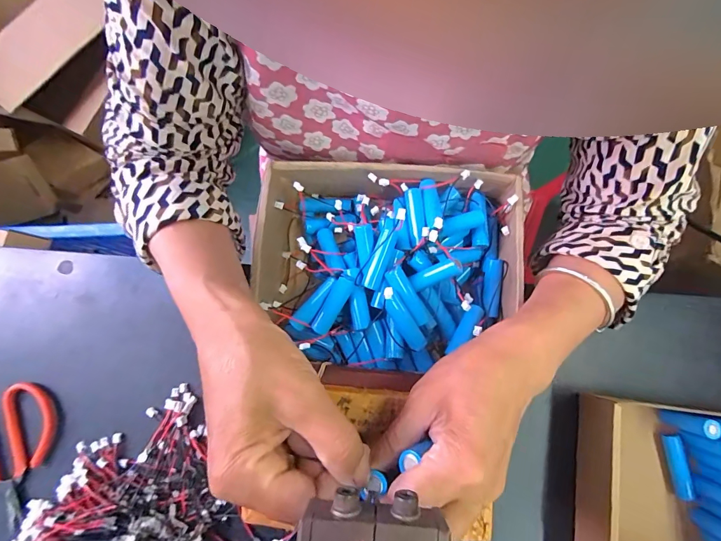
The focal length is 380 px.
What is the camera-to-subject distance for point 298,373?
0.187 meters

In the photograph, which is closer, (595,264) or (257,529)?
(595,264)

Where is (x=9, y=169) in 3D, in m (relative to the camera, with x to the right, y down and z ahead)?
(-0.742, -0.217, 0.847)

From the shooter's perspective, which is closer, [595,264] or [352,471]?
[352,471]

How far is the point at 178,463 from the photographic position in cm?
33.0

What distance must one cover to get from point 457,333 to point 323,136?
0.194 m

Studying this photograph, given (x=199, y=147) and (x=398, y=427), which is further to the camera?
(x=199, y=147)

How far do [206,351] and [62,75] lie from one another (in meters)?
1.024

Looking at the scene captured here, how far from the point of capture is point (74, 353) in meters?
0.358

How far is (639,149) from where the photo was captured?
241 mm

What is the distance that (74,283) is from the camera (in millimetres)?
364

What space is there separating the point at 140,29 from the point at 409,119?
17.0cm

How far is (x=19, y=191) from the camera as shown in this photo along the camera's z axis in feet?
2.788

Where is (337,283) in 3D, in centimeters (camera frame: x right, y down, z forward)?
(-1.6, 1.0, 28.9)

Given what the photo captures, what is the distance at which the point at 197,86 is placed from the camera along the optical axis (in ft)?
0.838

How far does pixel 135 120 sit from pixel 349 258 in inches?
7.13

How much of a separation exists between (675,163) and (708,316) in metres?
0.194

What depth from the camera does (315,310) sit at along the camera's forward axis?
298 mm

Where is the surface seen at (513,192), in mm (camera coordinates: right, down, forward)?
(125, -64, 300)

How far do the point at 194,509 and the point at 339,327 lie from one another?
0.190 meters

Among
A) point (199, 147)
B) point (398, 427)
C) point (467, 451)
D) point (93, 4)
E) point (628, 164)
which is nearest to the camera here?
point (467, 451)

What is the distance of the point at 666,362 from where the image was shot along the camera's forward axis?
1.155 feet

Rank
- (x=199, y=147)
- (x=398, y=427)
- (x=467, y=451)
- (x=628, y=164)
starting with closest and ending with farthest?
1. (x=467, y=451)
2. (x=398, y=427)
3. (x=628, y=164)
4. (x=199, y=147)
